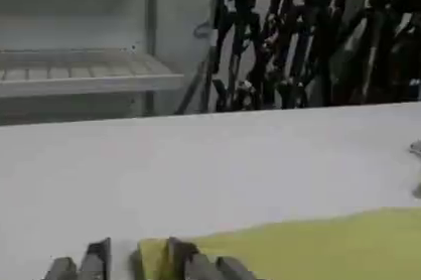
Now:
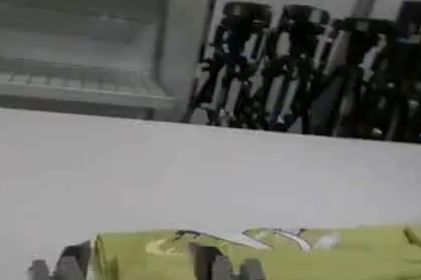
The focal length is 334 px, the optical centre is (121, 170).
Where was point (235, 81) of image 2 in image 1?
[247, 44]
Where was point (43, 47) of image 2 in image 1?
[14, 34]
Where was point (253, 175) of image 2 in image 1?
[376, 190]
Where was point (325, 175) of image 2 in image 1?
out of view
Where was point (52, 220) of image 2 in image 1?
out of view
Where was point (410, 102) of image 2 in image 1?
out of view
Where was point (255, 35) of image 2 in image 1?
out of view
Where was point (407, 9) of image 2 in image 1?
out of view
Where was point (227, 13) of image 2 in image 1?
out of view
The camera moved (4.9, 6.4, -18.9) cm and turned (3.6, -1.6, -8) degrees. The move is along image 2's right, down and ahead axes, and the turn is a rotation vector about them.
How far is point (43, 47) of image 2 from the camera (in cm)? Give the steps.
In image 1: (14, 34)
Lens distortion: small
Without the rotation = (14, 34) rotated by (-3.6, 1.6, 8) degrees = (44, 46)
Parallax in x = 44 - 43 = 1 px, too small to triangulate
Depth ≈ 132.7 cm
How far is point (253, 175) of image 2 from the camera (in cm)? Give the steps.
In image 1: (376, 190)
Lens distortion: small
Without the rotation = (376, 190) rotated by (-3.6, 1.6, 8) degrees = (387, 249)
Parallax in x = 387 - 253 = 134 px
Pixels from centre = 387 - 121 = 266 px
Depth = (focal length × move right - pixels from centre × move ahead) / parallax = (334 × 4.9 - 266 × (-18.9)) / 134 = (1636.6 - (-5027.4)) / 134 = 6664 / 134 = 49.7 cm
